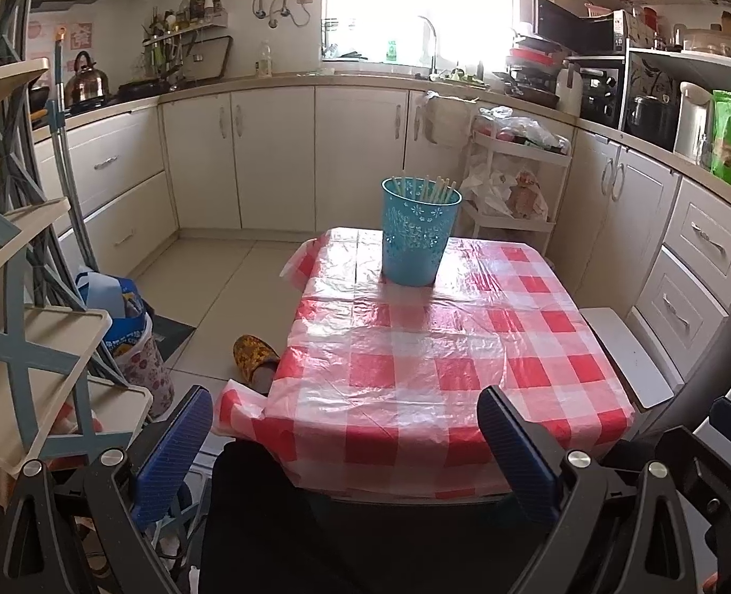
Estimate, in the real 3D scene, the distance from the chopstick-filled bin at 419,238 to pixel 469,410. Answer in centimeters. Return JSON.
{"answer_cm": 26.9}

the depth at pixel 276,264 (centimeters)? Return JSON.
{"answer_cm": 138.8}

